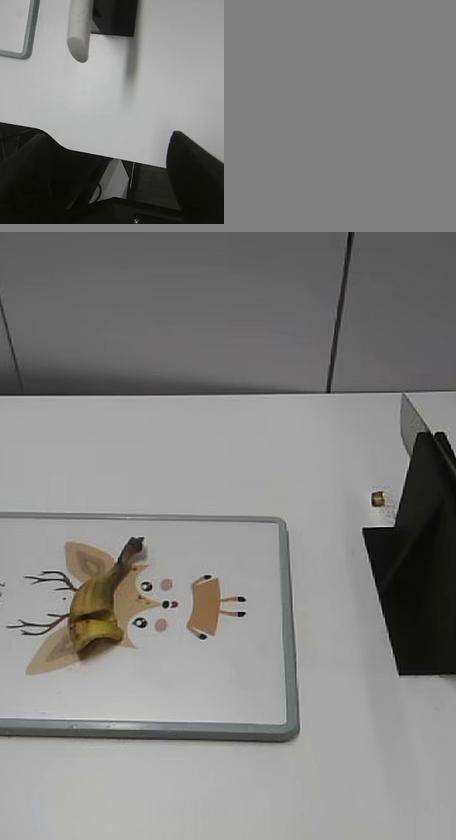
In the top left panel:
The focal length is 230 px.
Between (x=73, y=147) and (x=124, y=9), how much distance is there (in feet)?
0.726

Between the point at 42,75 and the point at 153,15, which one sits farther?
the point at 42,75

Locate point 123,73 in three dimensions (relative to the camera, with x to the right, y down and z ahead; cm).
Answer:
(1.8, -5.8, 34.3)

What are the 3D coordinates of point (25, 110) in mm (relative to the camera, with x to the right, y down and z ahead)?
(-139, -3, 370)

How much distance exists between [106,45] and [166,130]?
0.515 feet

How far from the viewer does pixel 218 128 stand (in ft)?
1.079

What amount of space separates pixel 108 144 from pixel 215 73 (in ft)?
0.610

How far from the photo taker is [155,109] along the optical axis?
0.340m

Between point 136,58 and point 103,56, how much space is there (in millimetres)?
51

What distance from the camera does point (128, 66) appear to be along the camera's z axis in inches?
13.45

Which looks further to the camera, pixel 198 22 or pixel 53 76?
pixel 53 76

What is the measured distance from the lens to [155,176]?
1026 mm

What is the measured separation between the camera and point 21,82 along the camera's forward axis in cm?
36.8

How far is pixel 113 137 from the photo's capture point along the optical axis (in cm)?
35.1

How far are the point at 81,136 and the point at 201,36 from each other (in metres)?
0.231

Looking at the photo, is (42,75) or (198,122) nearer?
(198,122)

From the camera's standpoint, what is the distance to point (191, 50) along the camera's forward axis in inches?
12.89

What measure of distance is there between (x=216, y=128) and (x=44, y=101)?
10.25 inches

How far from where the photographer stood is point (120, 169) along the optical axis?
901 millimetres

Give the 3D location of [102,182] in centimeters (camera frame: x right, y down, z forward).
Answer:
(-3.1, 23.7, 78.2)

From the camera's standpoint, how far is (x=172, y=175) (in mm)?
113
